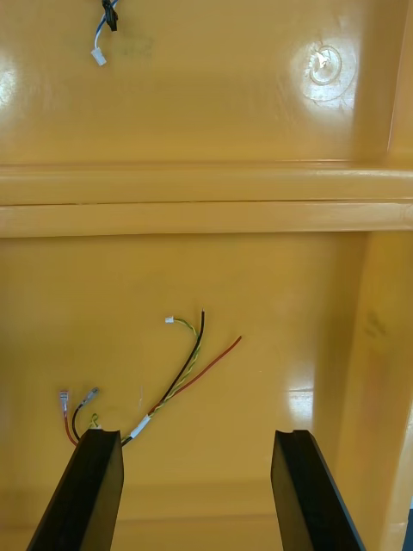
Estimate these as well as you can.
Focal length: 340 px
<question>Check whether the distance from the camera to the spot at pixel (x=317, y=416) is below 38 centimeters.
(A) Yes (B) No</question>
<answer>A</answer>
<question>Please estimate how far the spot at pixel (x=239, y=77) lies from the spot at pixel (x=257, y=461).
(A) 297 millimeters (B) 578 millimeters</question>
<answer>A</answer>
